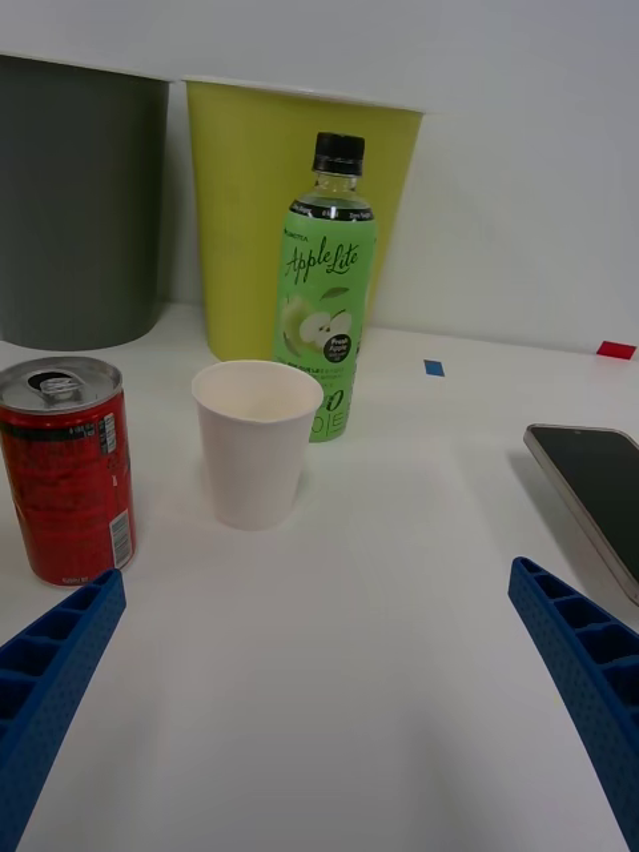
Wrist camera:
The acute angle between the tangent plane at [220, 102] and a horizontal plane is 80°.
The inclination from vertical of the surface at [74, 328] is 3°.
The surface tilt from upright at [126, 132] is 11°.
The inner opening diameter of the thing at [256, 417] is 2.4 inches.
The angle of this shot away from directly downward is 59°.
